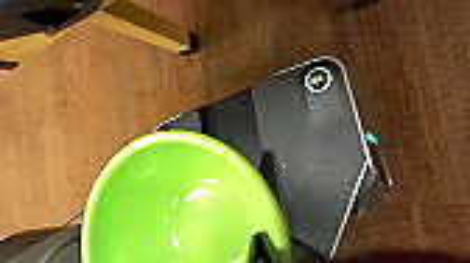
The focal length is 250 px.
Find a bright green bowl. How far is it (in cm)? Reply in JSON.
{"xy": [183, 202], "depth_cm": 17.2}
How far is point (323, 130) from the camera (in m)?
0.55
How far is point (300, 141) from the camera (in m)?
0.57
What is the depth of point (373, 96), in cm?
74.9
